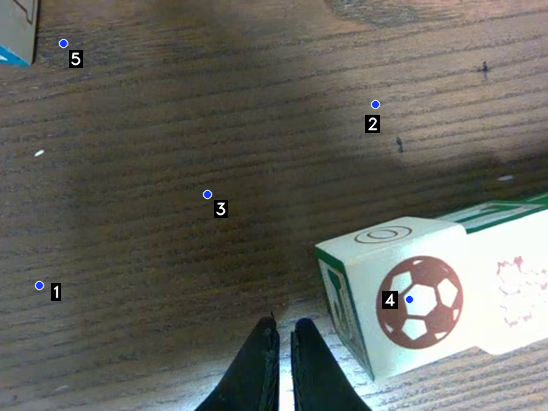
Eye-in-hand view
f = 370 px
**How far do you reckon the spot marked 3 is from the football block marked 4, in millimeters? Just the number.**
59

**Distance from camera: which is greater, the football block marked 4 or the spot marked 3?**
spot marked 3

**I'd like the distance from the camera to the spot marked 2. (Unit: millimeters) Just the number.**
111

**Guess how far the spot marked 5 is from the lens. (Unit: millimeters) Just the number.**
99

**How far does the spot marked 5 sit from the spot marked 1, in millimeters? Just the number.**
65

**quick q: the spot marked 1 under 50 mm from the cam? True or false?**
False

